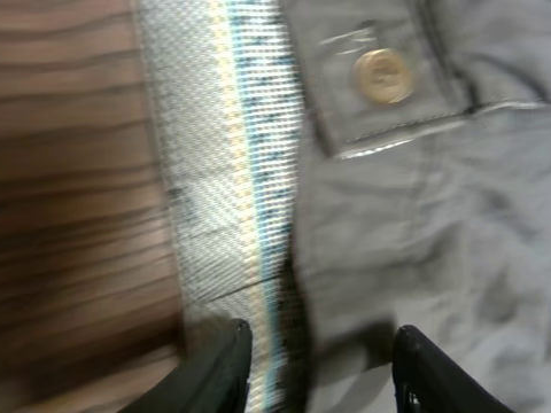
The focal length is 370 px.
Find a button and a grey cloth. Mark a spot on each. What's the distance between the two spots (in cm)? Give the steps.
Button: pixel (383, 75), depth ≈ 12.0 cm
Grey cloth: pixel (496, 234), depth ≈ 13.9 cm
Gap in the image plane ≈ 6.9 cm
Depth gap = 13.9 - 12.0 = 1.9 cm
Distance = √(gap in the image plane² + depth gap²) = √(6.9² + 1.9²) = 7.2 cm
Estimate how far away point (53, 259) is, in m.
0.09
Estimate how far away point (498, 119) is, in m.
0.14
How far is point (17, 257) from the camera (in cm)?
8.2
